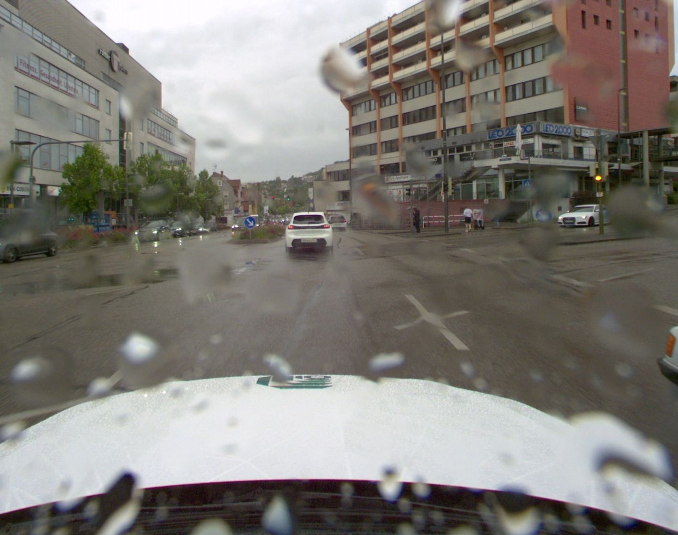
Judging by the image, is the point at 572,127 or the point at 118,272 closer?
the point at 118,272

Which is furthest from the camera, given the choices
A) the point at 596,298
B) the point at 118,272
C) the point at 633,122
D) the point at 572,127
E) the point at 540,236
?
the point at 633,122

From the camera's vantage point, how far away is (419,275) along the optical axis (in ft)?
33.8

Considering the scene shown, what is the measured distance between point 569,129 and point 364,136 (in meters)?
34.9

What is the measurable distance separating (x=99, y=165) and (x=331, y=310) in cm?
3961

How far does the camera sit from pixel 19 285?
957cm

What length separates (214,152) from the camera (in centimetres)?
2111

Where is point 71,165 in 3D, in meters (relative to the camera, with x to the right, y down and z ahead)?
(-24.51, -9.08, 38.41)

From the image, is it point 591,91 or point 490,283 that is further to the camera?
point 591,91

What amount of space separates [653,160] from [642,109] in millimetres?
10366

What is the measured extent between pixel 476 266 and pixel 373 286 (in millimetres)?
3893

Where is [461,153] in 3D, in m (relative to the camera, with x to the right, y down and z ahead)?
(14.17, -13.31, 54.00)

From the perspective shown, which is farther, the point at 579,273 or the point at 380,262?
the point at 380,262

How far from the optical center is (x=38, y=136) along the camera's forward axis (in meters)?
36.8

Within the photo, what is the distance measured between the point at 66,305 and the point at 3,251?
1129 centimetres

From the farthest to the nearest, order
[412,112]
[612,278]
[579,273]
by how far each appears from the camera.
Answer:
1. [412,112]
2. [579,273]
3. [612,278]

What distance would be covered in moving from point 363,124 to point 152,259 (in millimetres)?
67274

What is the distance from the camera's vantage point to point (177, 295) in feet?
26.3

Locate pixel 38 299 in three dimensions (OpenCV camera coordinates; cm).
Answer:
(-553, 61, 796)

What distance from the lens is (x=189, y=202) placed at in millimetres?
72844

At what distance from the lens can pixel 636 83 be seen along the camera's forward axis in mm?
57255

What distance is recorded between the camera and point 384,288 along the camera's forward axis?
28.5 ft

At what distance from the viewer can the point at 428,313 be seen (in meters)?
6.85
